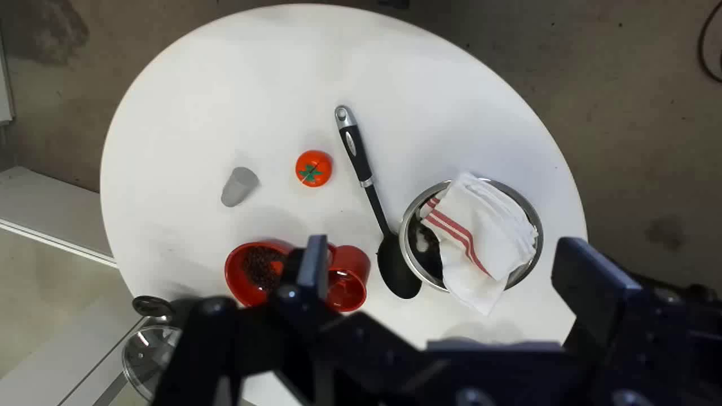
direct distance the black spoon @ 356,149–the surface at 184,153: 32.3 cm
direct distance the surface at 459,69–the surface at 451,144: 10.9 cm
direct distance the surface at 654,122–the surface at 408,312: 96.1 cm
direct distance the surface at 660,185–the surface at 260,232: 120.7 cm
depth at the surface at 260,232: 77.8 cm
